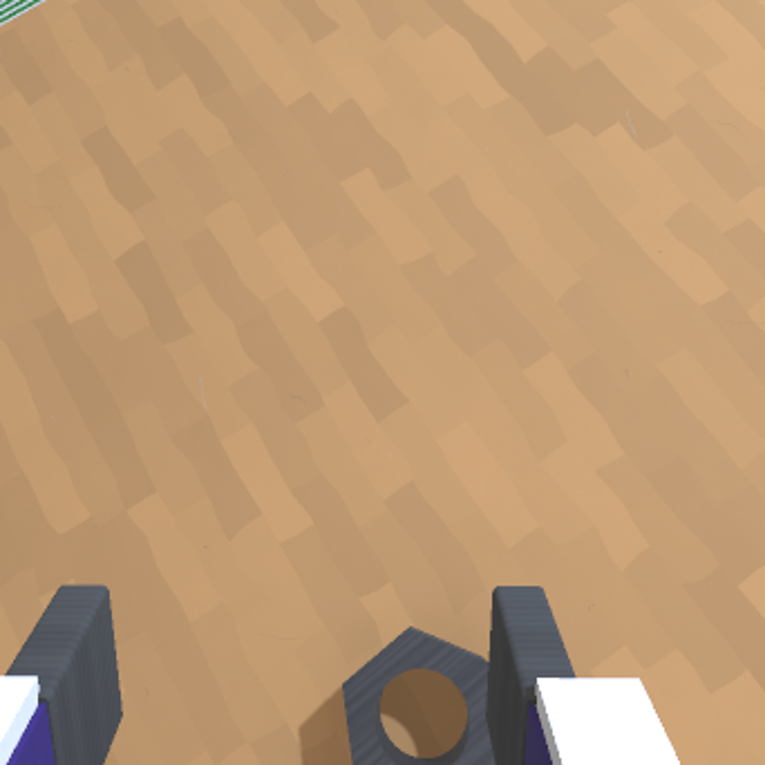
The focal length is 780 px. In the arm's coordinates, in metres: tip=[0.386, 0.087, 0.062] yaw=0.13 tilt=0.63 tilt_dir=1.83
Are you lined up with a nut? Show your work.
Nut: at (405, 658)
Going straight down, the gripper lands at: (360, 629)
Error right in the image ≈ 0.014 m
Error up in the image ≈ -0.006 m
Image right, in the arm's axes = (cos(yaw), sin(yaw)) = (cos(0.13), sin(0.13)) = (0.992, 0.130)
Image up, in the arm's axes = (-sin(yaw), cos(yaw)) = (-0.130, 0.992)
Move = error right × image right + error up × image up = 0.014 × (0.992, 0.130) + (-0.006) × (-0.130, 0.992) = (0.015, -0.004) m
Goal = tip + move = (0.386, 0.087) + (0.015, -0.004) = (0.401, 0.083) m
Length of the move = √(0.015² + (-0.004)²) = 0.016 m
Lined up (within 0.02 m)? 0.016 < 0.02, so yes
